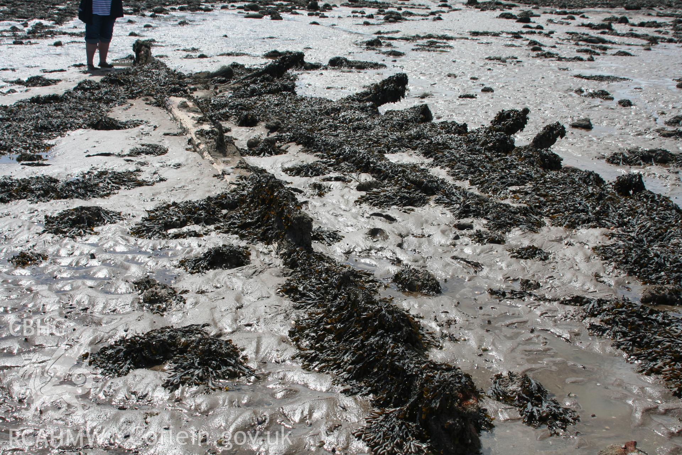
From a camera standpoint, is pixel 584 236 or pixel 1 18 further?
pixel 1 18

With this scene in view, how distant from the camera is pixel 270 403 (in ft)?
10.9

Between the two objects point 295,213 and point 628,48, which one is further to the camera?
point 628,48

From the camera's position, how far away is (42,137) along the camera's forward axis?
858 cm

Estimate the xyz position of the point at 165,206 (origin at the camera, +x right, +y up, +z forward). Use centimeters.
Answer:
(-220, 27, 619)

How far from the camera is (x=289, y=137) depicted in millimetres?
8742

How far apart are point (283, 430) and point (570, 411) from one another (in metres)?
1.93

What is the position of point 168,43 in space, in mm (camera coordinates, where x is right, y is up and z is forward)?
(-5986, 6381, 17156)

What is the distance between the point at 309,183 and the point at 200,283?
2.83 m

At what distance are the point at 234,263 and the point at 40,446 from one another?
2.43m

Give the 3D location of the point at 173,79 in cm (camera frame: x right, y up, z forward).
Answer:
(-391, 347, 1155)

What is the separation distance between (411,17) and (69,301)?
23.5 m

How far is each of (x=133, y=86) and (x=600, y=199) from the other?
10.1 metres

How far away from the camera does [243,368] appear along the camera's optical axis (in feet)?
12.0

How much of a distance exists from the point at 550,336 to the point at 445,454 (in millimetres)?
1733

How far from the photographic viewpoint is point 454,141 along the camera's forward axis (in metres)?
8.62

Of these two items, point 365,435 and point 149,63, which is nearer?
point 365,435

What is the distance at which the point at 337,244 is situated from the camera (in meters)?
5.56

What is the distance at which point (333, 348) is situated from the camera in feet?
12.6

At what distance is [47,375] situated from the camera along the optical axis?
137 inches

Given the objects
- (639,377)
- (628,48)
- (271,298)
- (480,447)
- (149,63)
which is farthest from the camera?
(628,48)

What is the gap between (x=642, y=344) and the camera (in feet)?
13.3

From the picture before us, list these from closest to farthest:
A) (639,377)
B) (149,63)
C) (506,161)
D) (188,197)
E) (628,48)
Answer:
(639,377) < (188,197) < (506,161) < (149,63) < (628,48)
